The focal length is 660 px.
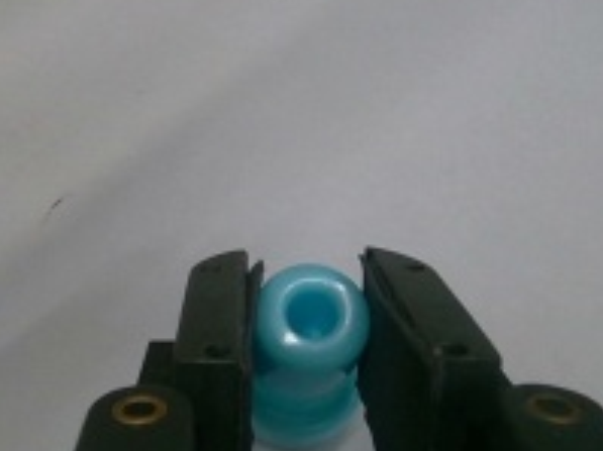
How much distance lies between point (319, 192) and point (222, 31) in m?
0.054

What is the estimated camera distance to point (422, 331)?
0.077 m

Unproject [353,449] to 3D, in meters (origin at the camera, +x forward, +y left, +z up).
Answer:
(0.123, -0.010, -0.042)

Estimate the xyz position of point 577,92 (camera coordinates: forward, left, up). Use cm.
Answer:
(18.0, -7.1, 3.4)

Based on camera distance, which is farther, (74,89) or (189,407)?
(74,89)

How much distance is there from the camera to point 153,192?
14.6 cm

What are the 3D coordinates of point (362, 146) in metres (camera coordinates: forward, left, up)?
(0.161, -0.014, 0.019)

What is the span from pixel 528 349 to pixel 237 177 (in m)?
0.073

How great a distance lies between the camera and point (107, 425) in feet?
0.213

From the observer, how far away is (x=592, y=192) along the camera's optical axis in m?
0.164

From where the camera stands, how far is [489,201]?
6.23 inches

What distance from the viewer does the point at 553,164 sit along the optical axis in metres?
0.167

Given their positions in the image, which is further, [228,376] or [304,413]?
[304,413]

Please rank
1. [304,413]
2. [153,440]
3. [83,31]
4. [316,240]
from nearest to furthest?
[153,440]
[304,413]
[316,240]
[83,31]

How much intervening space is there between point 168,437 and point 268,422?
35mm

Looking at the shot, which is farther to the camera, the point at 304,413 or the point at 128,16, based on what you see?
the point at 128,16

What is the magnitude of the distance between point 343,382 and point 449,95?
0.103 meters

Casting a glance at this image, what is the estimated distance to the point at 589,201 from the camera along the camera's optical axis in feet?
0.533

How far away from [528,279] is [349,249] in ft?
0.130

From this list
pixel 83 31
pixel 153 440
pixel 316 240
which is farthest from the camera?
pixel 83 31

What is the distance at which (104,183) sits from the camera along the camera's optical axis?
5.72 inches

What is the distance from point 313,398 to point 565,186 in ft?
0.330

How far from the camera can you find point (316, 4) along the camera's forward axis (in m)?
0.184
